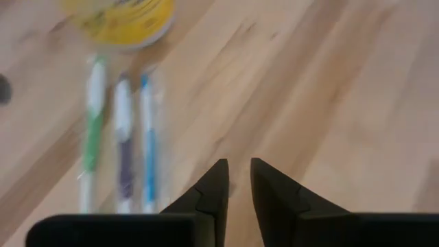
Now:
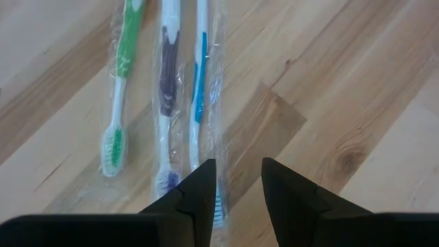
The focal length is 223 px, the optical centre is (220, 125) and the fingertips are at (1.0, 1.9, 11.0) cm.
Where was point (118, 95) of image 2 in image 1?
[87, 187]
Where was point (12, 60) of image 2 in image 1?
out of view
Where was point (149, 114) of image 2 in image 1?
[111, 201]
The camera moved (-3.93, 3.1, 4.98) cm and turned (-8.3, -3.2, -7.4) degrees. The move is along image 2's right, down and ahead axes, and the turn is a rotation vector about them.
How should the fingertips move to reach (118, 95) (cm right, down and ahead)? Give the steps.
Match in image 1: (87, 187)
Lens distortion: small
With the camera's turn undone = (87, 187) rotated by (8.3, 3.2, 7.4) degrees = (102, 136)
Shift in y = 136 - 95 = 41 px
Pixels from centre = 136 - 125 = 11 px
Depth = (focal length * move down - pixels from centre * move ahead) / shift = (223 * 3.1 - 11 * 4.98) / 41 = (691.3 - 54.78) / 41 = 636.52 / 41 = 15.5 cm
Right of the camera = (x - centre x) * depth / focal length = (118 - 220) * 15.5 / 223 = -7.1 cm
Down from the camera = (y - centre y) * depth / focal length = (95 - 125) * 15.5 / 223 = -2.1 cm
Offset = (right, down, depth) - fingertips = (-7.1, -2.1, 15.5) - (1.0, 1.9, 11.0) = (-8.1, -4.0, 4.5) cm
Would closing now pinch that exact spot? no
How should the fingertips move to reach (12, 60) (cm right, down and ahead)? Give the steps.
Match in image 1: out of view, so can't triangulate
Estimated depth ~ 16.0 cm
Right of the camera ~ -15.1 cm
Down from the camera ~ -4.7 cm
Offset = (right, down, depth) - fingertips = (-15.1, -4.7, 16.0) - (1.0, 1.9, 11.0) = (-16.1, -6.6, 5.0) cm
Would closing now pinch that exact spot? no
